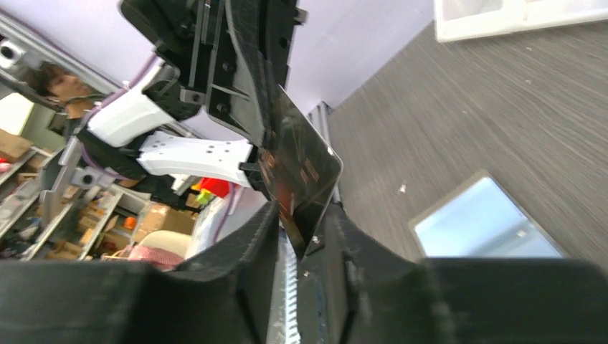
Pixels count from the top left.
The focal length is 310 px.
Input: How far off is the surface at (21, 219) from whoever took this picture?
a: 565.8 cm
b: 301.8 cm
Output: b
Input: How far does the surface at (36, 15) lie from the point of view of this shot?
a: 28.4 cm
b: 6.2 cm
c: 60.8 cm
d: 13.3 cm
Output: c
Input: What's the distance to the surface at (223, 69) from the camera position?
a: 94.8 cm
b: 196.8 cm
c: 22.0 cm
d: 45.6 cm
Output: c
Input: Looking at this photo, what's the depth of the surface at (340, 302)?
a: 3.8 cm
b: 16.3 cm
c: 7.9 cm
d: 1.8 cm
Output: c
